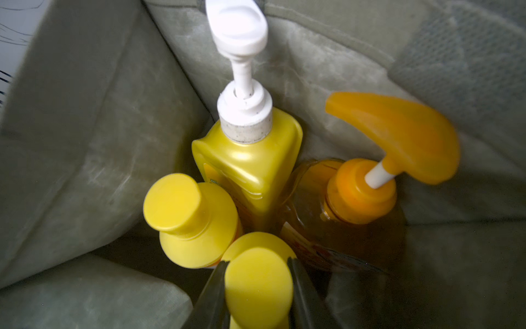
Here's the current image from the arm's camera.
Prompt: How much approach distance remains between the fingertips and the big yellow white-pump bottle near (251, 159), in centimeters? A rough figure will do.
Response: 5 centimeters

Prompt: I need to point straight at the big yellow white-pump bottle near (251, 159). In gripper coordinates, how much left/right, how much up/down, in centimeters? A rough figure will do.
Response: 1 centimeter left and 4 centimeters up

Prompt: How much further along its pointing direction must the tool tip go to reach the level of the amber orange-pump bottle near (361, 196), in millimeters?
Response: 23 millimeters

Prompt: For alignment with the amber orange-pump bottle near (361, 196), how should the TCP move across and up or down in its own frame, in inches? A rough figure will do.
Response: 2 inches right, 1 inch up

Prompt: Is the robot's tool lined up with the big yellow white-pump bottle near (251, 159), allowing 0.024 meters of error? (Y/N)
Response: N

